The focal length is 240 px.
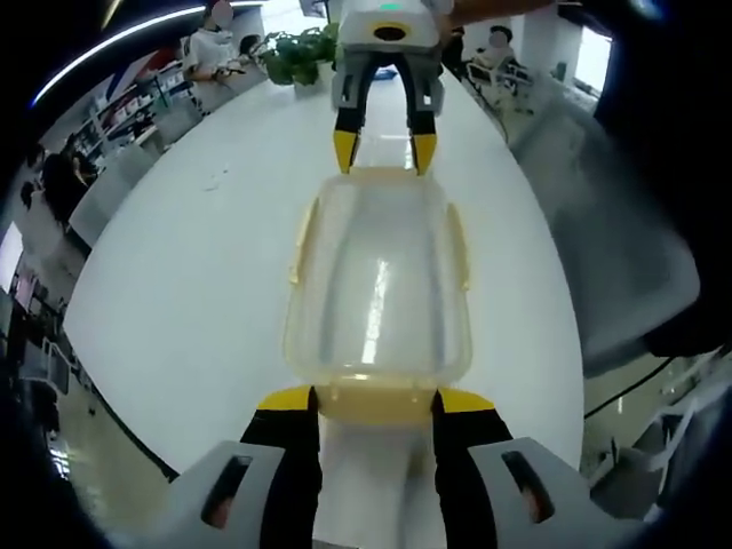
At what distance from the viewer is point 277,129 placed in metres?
0.496

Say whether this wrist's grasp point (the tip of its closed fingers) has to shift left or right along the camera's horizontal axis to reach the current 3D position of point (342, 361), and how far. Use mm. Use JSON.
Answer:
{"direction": "left", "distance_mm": 21}

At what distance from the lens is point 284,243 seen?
0.285 meters

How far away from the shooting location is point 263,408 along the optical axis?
80mm

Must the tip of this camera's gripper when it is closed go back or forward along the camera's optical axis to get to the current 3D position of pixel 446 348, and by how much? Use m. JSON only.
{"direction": "forward", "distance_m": 0.067}

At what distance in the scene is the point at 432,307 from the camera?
8.13 inches

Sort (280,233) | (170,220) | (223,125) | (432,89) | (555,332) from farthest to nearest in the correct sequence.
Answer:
(223,125) → (170,220) → (280,233) → (555,332) → (432,89)

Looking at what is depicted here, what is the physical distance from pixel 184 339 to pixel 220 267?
106 millimetres

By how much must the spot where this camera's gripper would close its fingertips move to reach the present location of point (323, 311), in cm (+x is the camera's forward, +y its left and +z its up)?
(7.8, 4.1, 1.9)

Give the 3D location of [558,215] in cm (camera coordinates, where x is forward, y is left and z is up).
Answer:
(29.4, -29.4, 9.4)

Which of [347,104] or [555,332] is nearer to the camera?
[347,104]

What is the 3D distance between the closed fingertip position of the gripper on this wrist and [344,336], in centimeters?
7.0

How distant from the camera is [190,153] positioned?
1.749 feet

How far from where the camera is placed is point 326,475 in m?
0.150

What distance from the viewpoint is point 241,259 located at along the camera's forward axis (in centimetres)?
27.7

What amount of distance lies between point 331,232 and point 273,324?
0.362ft

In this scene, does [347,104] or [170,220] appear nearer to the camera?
[347,104]

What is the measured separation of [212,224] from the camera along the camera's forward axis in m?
0.320

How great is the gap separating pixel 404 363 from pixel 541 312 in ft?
0.545

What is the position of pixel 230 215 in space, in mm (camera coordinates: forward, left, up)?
(326, 226, 93)

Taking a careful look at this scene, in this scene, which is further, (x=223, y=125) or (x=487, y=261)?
(x=223, y=125)

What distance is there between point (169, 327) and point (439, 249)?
0.346 metres

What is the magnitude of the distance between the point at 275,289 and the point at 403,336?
14.8 cm

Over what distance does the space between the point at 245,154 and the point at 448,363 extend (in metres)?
0.551

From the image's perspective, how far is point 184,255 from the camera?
0.291 m

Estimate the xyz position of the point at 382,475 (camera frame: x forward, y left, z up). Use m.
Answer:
(0.150, -0.007, -0.166)

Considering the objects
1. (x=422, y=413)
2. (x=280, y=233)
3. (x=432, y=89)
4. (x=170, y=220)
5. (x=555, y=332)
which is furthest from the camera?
(x=170, y=220)
